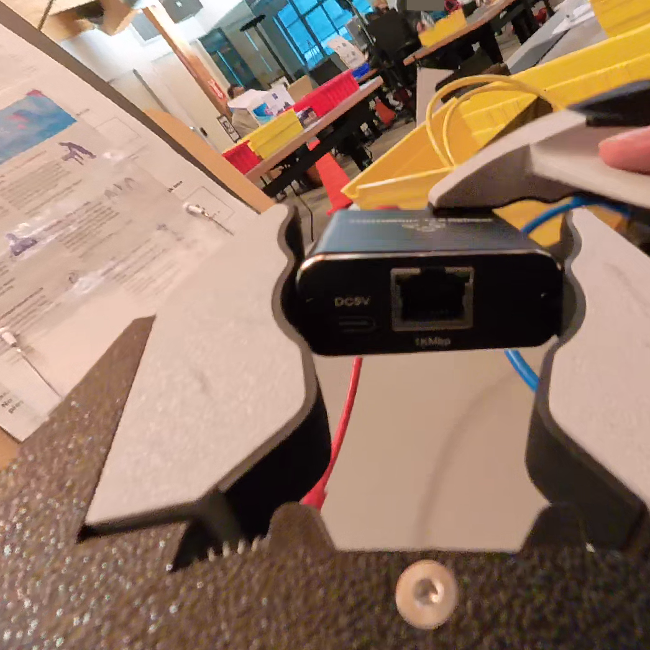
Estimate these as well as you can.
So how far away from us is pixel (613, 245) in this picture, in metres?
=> I'd estimate 0.095m.
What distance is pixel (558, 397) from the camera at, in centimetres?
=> It's roughly 7.0cm from the lens.
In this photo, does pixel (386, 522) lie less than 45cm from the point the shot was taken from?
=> Yes.
